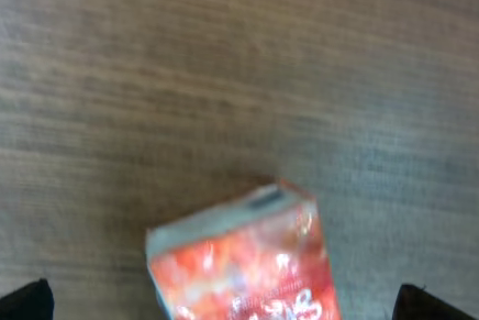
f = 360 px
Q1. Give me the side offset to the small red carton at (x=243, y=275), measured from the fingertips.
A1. Roughly 0.2in to the right.

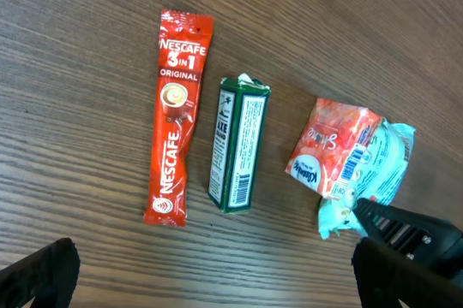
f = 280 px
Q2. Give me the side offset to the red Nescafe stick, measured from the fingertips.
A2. Roughly 1.1in to the left.

